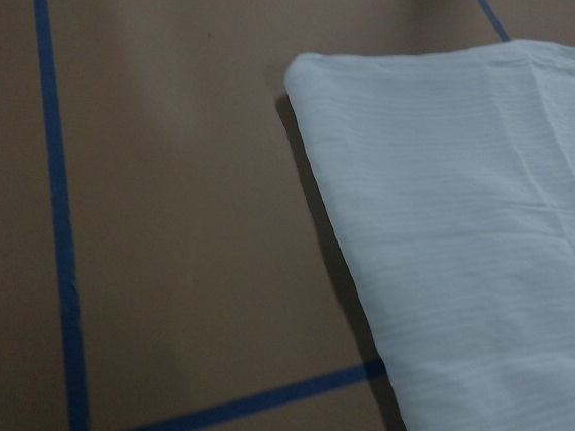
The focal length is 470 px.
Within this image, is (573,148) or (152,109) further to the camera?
(573,148)

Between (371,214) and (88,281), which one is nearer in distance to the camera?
(88,281)

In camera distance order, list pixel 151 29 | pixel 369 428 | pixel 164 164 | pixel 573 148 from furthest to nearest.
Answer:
pixel 573 148 > pixel 151 29 > pixel 164 164 > pixel 369 428

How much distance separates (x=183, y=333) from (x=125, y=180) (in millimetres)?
107

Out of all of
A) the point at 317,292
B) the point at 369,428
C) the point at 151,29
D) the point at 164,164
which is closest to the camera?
the point at 369,428

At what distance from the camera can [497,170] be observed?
37.0 centimetres

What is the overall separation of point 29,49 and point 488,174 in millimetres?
354

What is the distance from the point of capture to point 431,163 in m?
0.364

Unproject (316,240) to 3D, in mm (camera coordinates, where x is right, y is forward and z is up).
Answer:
(19, 316, -17)

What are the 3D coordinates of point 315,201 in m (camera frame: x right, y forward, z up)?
(0.020, 0.330, 0.010)

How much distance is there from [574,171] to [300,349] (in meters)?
0.279

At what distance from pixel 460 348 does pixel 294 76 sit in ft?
0.726

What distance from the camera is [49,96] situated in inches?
12.89

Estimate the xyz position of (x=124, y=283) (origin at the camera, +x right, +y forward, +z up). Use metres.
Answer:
(-0.095, 0.281, -0.040)

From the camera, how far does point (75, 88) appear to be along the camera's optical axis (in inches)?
13.16

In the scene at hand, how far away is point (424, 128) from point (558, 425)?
22.5 centimetres

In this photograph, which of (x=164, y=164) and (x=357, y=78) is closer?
(x=164, y=164)

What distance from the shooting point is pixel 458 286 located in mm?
315

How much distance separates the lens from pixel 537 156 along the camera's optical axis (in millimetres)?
388

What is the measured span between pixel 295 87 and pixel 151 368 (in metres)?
0.217

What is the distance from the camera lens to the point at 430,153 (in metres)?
0.368

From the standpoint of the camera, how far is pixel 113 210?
11.80 inches

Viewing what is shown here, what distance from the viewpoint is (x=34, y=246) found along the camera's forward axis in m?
0.281
